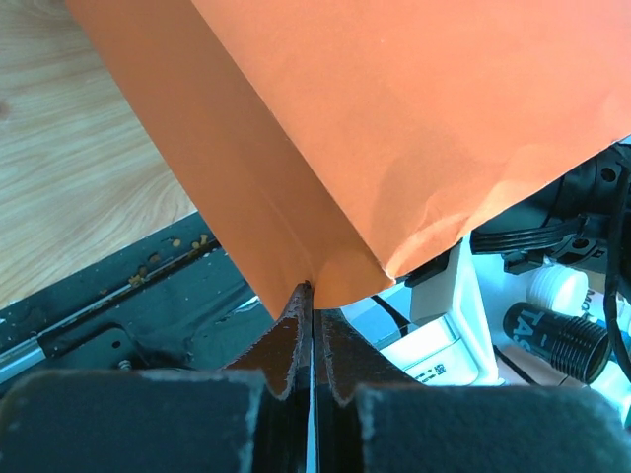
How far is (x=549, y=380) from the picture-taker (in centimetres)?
66.5

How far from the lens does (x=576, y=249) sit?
17.7cm

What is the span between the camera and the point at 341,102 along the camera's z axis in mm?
123

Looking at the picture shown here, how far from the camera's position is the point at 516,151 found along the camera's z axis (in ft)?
0.401

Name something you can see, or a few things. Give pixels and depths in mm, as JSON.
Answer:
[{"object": "orange paper bag", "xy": [403, 128], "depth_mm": 122}]

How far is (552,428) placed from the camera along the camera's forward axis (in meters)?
0.031

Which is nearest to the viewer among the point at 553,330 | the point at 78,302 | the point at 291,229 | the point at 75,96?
the point at 291,229

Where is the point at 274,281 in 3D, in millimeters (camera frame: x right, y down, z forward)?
(-15, 17, 160)

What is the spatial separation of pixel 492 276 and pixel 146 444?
0.678 meters

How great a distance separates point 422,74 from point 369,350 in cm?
8.4

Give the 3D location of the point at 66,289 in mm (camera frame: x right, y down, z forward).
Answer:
(-188, 40, 320)

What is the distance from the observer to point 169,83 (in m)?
0.165

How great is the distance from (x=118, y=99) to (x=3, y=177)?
0.284ft

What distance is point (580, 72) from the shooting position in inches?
5.28

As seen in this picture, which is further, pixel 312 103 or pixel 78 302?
pixel 78 302

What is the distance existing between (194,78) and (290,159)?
0.170 ft

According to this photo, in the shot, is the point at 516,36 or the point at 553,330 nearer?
the point at 516,36

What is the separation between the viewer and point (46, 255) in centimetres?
28.9
